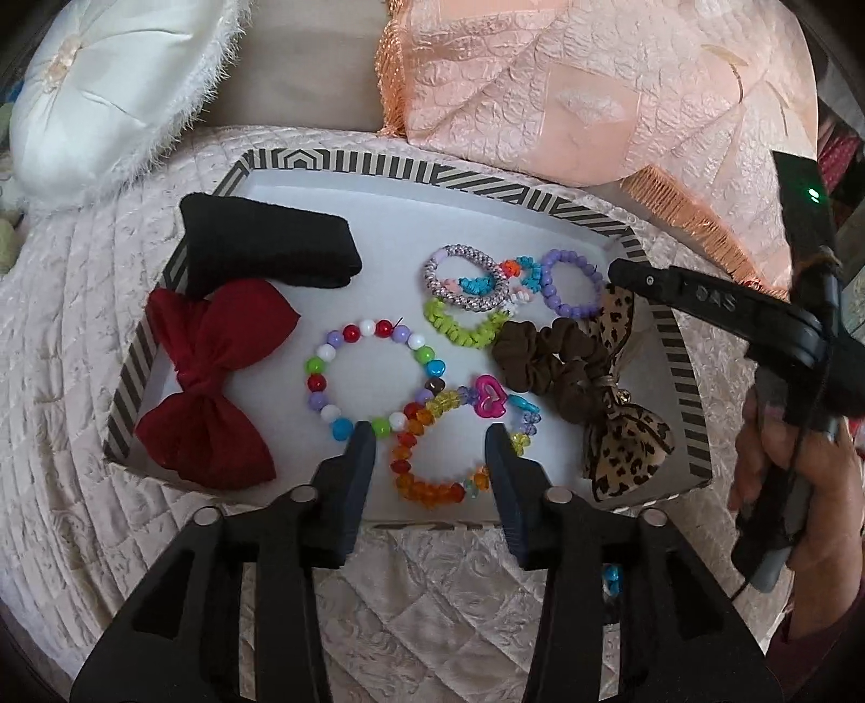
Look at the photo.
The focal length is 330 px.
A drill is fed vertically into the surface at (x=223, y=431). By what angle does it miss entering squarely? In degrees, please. approximately 24°
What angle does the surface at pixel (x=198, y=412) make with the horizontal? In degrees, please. approximately 44°
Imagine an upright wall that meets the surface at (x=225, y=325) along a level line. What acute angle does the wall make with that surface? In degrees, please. approximately 67°
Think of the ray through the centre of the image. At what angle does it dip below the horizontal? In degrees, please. approximately 59°
